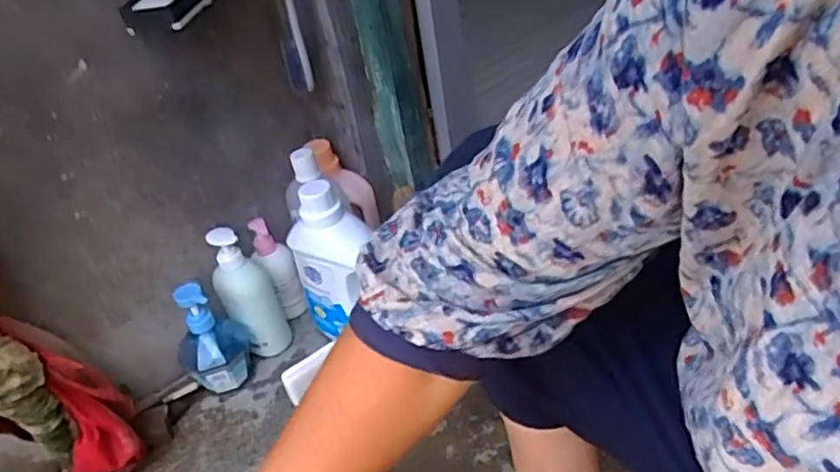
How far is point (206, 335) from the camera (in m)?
0.895
